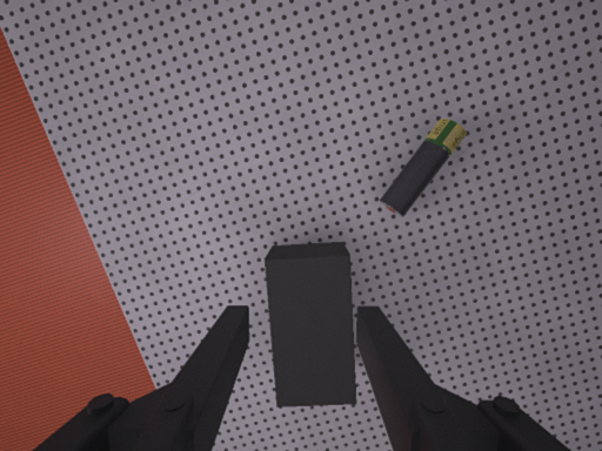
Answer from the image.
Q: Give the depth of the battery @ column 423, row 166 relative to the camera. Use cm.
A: About 20.0 cm.
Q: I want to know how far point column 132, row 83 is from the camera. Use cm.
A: Its depth is about 21.8 cm.
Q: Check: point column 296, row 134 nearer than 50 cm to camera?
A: yes
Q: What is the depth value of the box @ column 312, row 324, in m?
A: Depth: 0.194 m.
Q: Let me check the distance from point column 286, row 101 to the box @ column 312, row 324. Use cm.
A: I'd say 15.9 cm.
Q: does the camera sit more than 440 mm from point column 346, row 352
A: no
